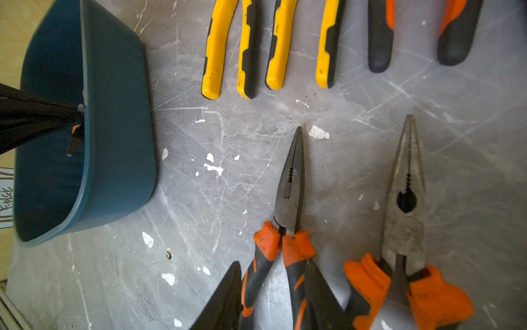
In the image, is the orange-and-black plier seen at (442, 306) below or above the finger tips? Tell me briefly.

The orange-and-black plier seen at (442, 306) appears below the finger tips in the image.

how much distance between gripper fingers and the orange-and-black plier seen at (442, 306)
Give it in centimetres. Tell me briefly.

The gap is 7.8 cm.

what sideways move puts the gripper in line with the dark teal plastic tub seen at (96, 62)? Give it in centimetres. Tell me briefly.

It comes to 15.1 cm to the left.

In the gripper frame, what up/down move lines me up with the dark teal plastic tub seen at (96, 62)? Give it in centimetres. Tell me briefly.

The gripper should go 9.1 cm up.

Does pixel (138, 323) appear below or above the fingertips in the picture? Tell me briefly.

Pixel (138, 323) appears below the fingertips in the picture.

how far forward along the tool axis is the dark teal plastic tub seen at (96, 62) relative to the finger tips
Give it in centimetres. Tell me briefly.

11.7 cm forward.

